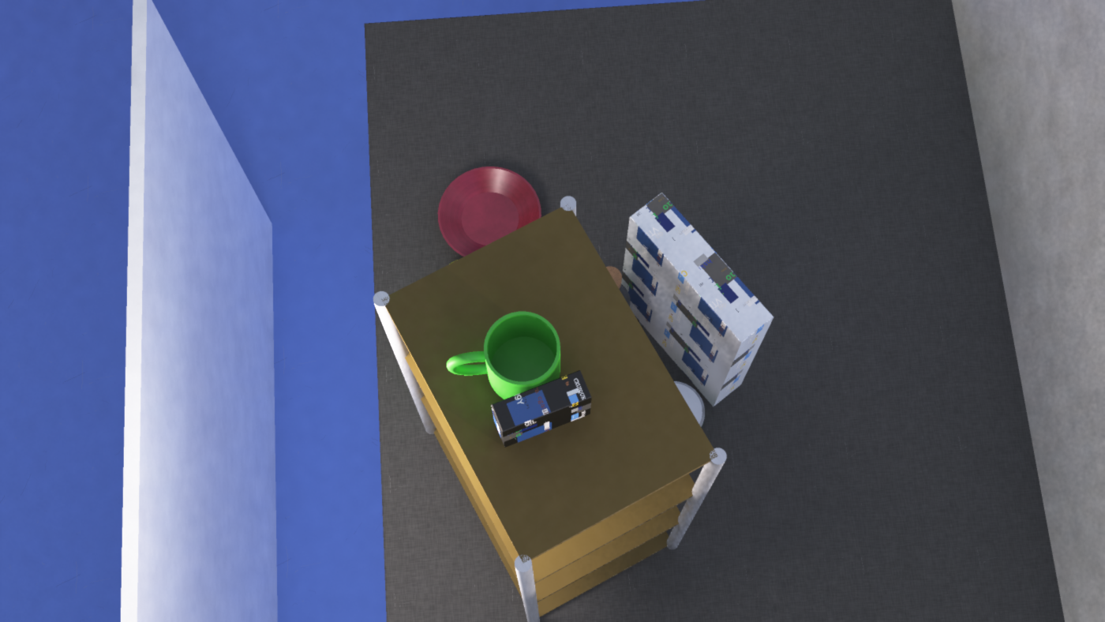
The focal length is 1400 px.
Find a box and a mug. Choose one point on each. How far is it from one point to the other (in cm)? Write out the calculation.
Box: pixel (541, 408), depth ~ 127.2 cm
Mug: pixel (515, 354), depth ~ 135.3 cm
Gap across the image ~ 5.3 cm
Depth gap = 135.3 - 127.2 = 8.1 cm
Distance = sqrt(gap across the image**2 + depth gap**2) = sqrt(5.3**2 + 8.1**2) = 9.7 cm
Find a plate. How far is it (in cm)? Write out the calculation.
Position in the image: (485, 207)
Opposite edges: (440, 226), (528, 182)
Size in pixels = sqrt((528 - 440)**2 + (226 - 182)**2) = 98 px
Physical size ~ 14.2 cm
Distance = focal length * physical size / size in pixels = 1400 * 14.2 / 98 = 202.9 cm
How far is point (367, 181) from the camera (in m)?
2.89
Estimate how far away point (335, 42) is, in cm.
299.2
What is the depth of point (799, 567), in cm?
185.4
